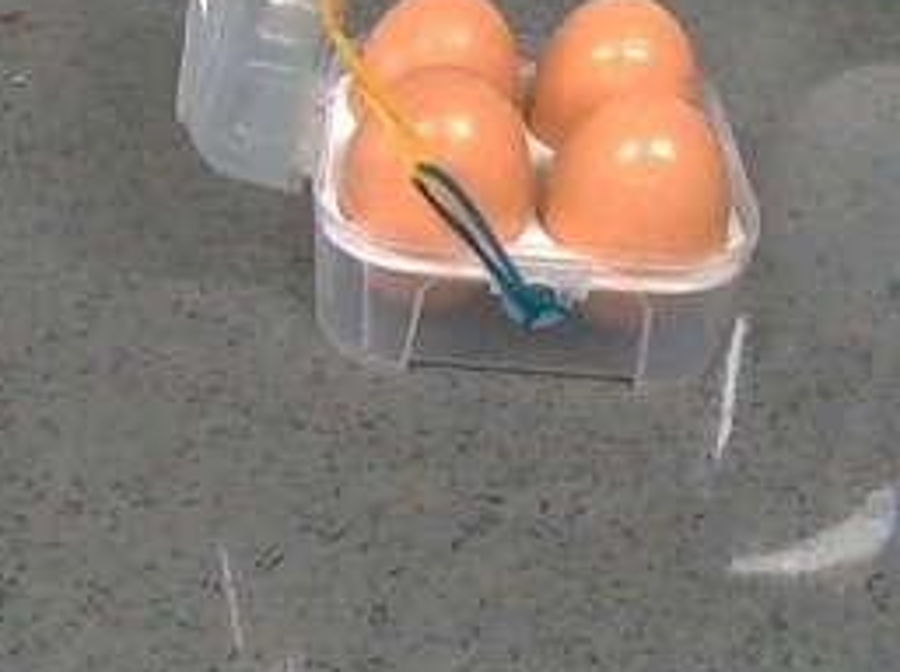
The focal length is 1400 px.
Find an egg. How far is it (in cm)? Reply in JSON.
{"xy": [618, 47], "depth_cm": 32.9}
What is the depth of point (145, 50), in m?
0.440
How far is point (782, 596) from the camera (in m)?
0.263
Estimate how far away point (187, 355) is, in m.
0.314
